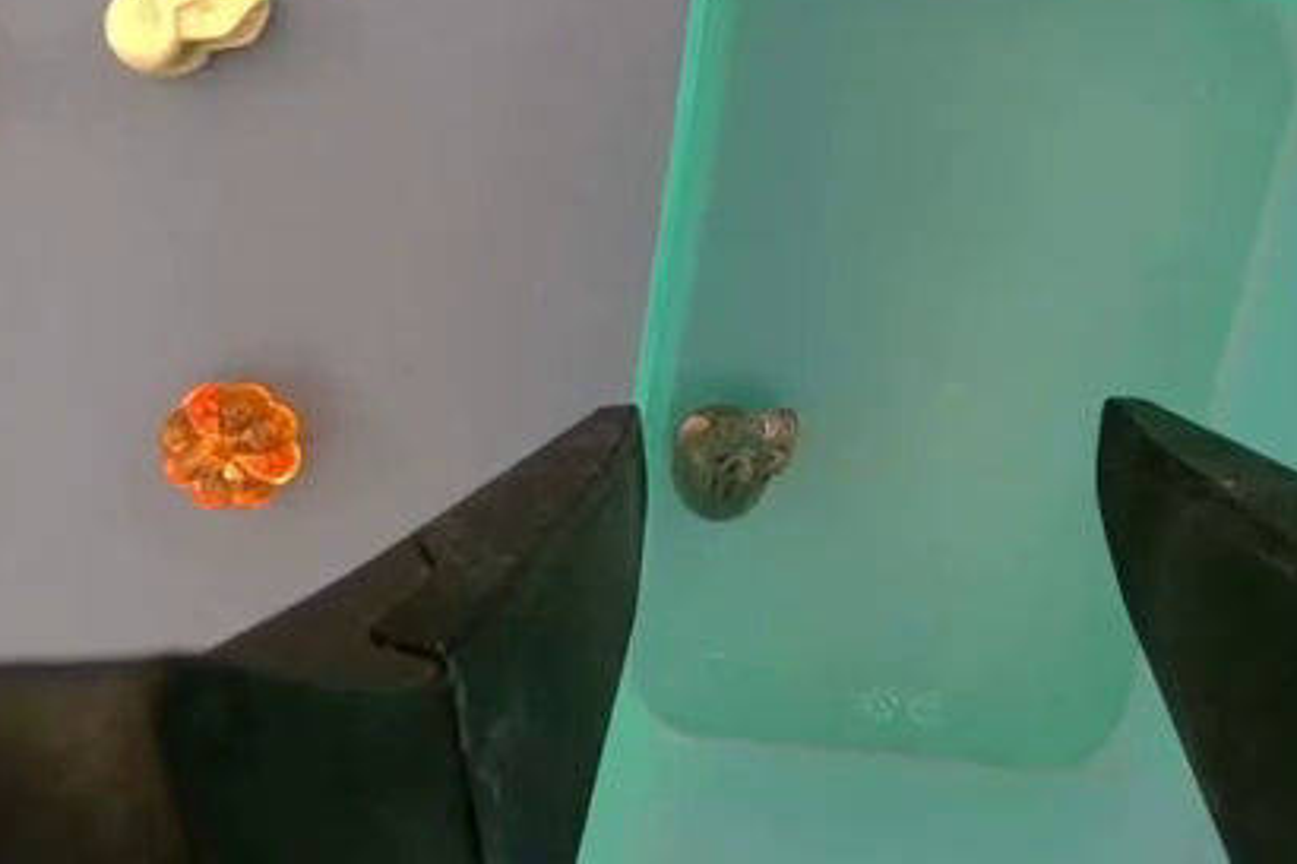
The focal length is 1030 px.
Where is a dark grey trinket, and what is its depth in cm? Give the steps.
Position in the image: (732, 460)
Endpoints: (672, 463), (789, 463)
Apparent size = 789 - 672 = 117 px
Actual size ≈ 2.2 cm
Depth = focal length * actual size / apparent size = 1030 * 2.2 / 117 = 19.4 cm
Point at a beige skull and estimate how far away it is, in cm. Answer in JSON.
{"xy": [188, 23], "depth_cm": 16.5}
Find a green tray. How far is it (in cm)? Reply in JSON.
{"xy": [1092, 137], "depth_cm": 19.5}
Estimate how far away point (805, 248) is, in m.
0.19
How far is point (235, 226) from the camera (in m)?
0.18
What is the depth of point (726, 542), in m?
0.21
